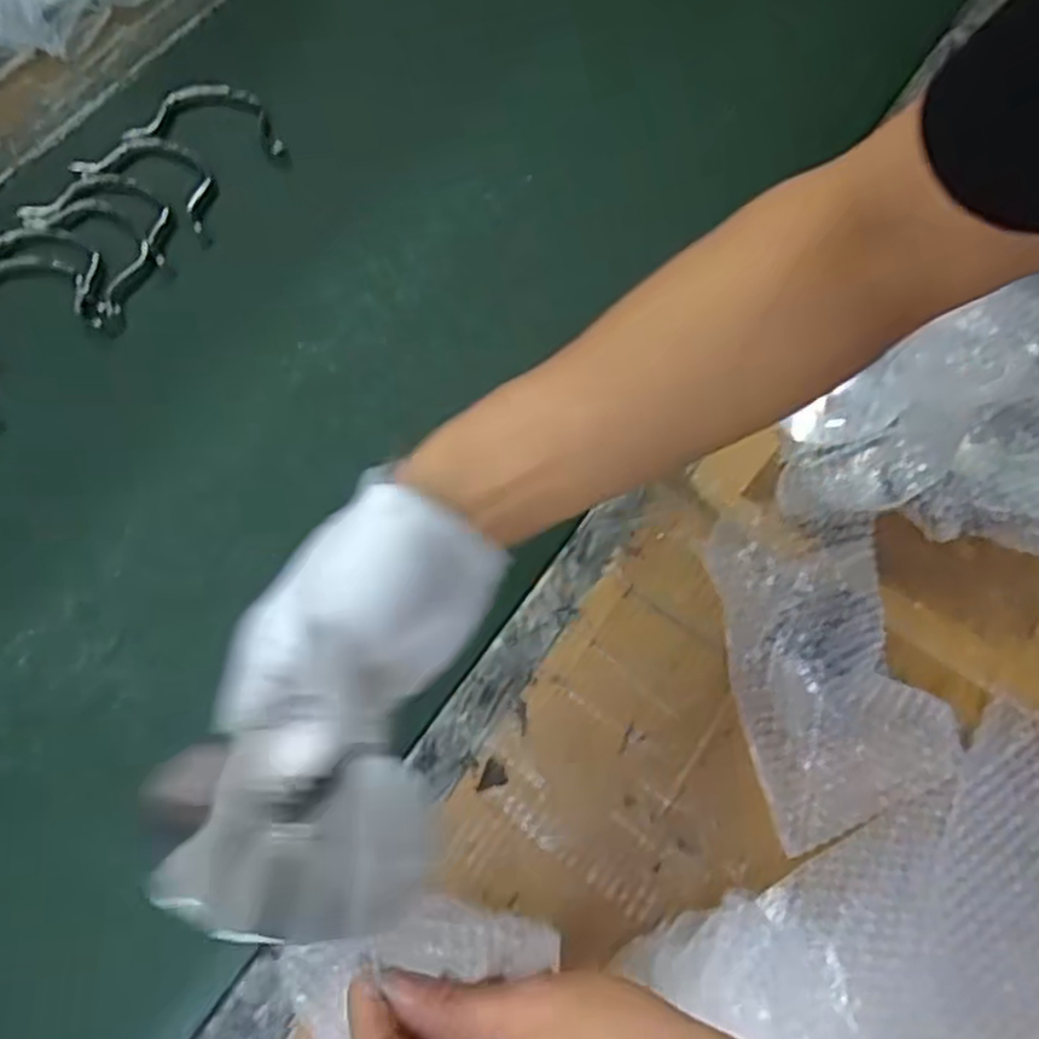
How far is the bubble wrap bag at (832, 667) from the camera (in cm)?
43.8
